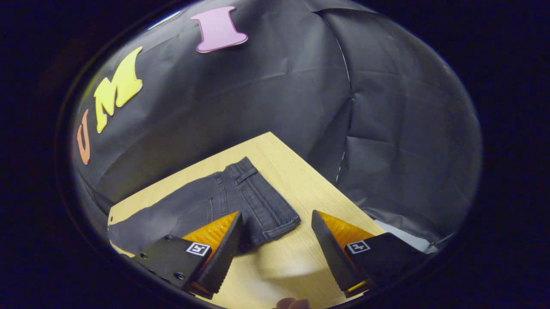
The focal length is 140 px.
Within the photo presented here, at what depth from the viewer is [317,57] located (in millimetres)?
369

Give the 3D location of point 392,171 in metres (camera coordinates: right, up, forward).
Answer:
(0.593, -0.075, 0.509)

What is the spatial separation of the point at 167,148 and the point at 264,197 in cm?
40.8

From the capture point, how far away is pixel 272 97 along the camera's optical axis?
43.3 centimetres

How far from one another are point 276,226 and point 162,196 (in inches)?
15.19

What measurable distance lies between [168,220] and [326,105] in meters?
0.640

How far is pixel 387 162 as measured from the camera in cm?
51.7

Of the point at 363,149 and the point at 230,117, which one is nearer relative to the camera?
the point at 230,117

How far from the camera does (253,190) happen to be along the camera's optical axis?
212mm

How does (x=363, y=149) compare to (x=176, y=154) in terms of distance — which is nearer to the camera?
(x=176, y=154)

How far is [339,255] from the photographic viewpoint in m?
0.061

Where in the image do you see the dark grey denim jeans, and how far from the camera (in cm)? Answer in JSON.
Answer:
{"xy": [202, 206], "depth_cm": 21.1}

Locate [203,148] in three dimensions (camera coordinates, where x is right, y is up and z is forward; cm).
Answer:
(-25.5, 3.9, 43.3)

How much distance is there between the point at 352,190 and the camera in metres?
0.768

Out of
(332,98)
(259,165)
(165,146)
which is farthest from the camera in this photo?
(332,98)

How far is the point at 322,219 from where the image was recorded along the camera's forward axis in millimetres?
117

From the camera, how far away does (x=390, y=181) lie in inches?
21.06

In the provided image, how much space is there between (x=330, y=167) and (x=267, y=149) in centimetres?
49.1
